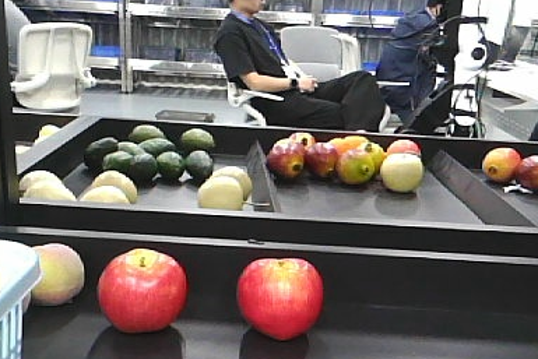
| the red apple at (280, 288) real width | 9 centimeters |
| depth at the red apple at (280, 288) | 75 centimeters |
